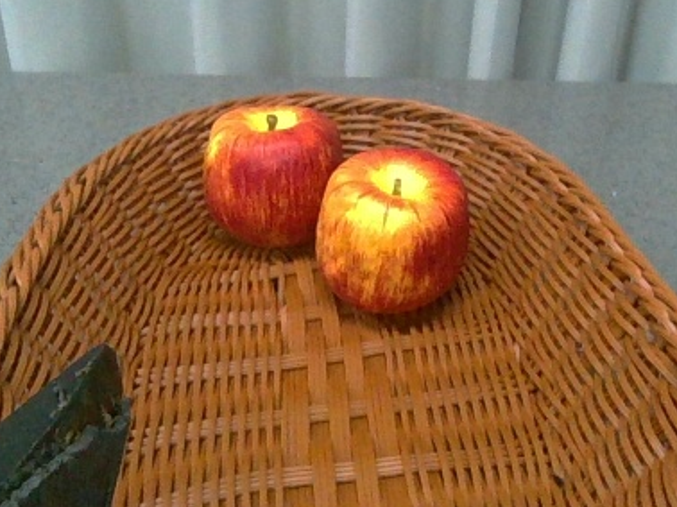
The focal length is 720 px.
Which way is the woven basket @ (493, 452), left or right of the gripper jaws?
right
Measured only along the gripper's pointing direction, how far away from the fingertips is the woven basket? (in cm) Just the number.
10.3
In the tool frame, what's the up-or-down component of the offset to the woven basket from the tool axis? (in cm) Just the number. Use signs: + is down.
14.1
